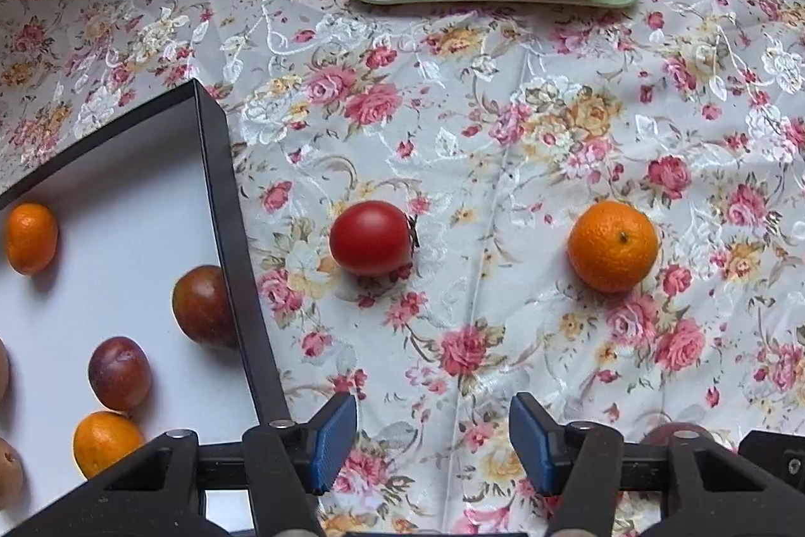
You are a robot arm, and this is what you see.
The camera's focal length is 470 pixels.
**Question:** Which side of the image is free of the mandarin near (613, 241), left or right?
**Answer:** left

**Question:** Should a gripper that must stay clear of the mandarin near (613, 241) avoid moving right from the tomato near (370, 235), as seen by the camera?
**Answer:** yes

